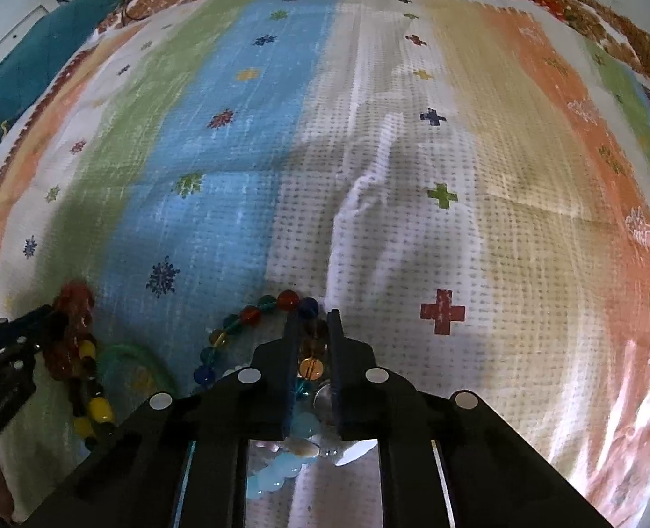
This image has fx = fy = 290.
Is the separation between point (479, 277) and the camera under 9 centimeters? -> Nope
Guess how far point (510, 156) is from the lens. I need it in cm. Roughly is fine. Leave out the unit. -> 14
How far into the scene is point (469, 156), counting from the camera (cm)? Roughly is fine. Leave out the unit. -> 14
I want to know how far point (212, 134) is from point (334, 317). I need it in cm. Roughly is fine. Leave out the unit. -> 15
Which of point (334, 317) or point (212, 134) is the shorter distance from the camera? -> point (334, 317)
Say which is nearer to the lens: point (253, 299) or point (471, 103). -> point (253, 299)
